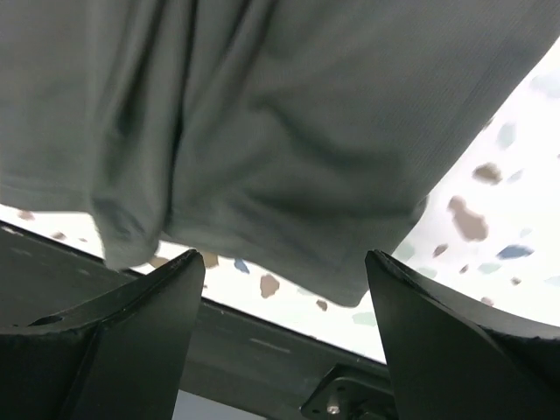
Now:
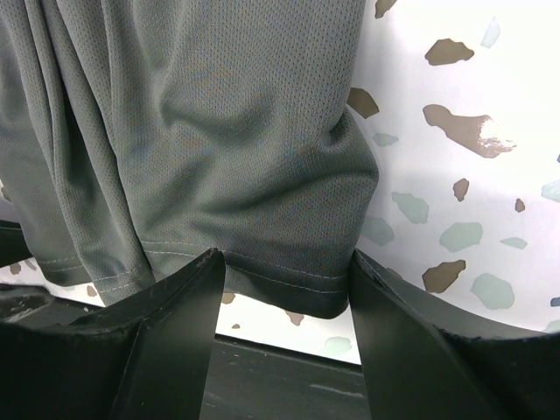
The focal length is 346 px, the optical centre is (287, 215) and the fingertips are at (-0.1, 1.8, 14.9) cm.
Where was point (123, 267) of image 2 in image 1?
[142, 228]
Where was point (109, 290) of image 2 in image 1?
[119, 248]
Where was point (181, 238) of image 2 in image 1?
[216, 215]
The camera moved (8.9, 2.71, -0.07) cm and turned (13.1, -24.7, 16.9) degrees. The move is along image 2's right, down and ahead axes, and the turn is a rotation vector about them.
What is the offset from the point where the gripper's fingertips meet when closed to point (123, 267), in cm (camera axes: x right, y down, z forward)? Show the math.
Same point in image 1: (142, 228)
Lens distortion: small
With the camera's turn undone = (142, 228) rotated by (-13.1, 24.7, -16.9) degrees = (316, 325)
Disparity in x = 316 − 123 = 193 px
Pixels from centre = 316 − 287 = 29 px
Depth = (focal length × move right − pixels from centre × move ahead) / disparity = (346 × 8.9 − 29 × (-0.07)) / 193 = (3079.4 − (-2.03)) / 193 = 3081.43 / 193 = 16.0 cm
Right of the camera = (x − centre x) × depth / focal length = (123 − 287) × 16.0 / 346 = -7.6 cm
Down from the camera = (y − centre y) × depth / focal length = (267 − 215) × 16.0 / 346 = 2.4 cm
Offset = (right, down, depth) − fingertips = (-7.6, 2.4, 16.0) − (-0.1, 1.8, 14.9) = (-7.5, 0.6, 1.1) cm
Between the fingers? no
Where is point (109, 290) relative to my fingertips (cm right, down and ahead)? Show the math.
Same point in image 1: (119, 248)
Lens distortion: small
With the camera's turn undone = (119, 248) rotated by (-13.1, 24.7, -16.9) degrees = (301, 349)
Disparity in x = 301 − 109 = 192 px
Pixels from centre = 301 − 287 = 14 px
Depth = (focal length × move right − pixels from centre × move ahead) / disparity = (346 × 8.9 − 14 × (-0.07)) / 192 = (3079.4 − (-0.98)) / 192 = 3080.38 / 192 = 16.0 cm
Right of the camera = (x − centre x) × depth / focal length = (109 − 287) × 16.0 / 346 = -8.2 cm
Down from the camera = (y − centre y) × depth / focal length = (290 − 215) × 16.0 / 346 = 3.5 cm
Offset = (right, down, depth) − fingertips = (-8.2, 3.5, 16.0) − (-0.1, 1.8, 14.9) = (-8.1, 1.7, 1.1) cm
Between the fingers? no
